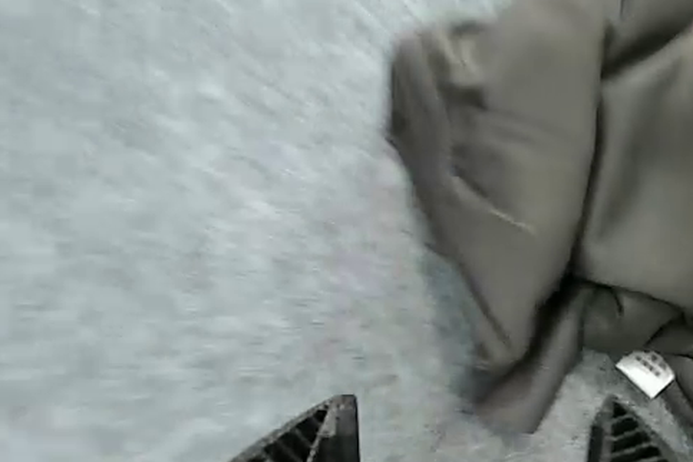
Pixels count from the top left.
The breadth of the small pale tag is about 1.1 cm.
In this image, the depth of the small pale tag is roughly 15.6 cm.
